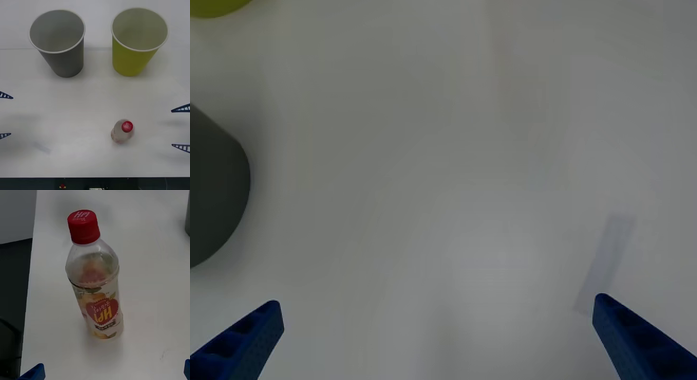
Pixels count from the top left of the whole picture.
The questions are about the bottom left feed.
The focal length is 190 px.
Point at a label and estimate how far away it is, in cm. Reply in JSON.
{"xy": [102, 313], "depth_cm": 26.9}
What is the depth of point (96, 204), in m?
0.639
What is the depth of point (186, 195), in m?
0.630
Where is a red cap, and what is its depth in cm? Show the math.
Position in the image: (83, 227)
Endpoints: (79, 210), (87, 243)
Apparent size = √((87 - 79)² + (243 - 210)²) = 34 px
Physical size ≈ 3.4 cm
Depth = focal length × physical size / apparent size = 190 × 3.4 / 34 = 19.0 cm
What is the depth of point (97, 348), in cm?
32.5
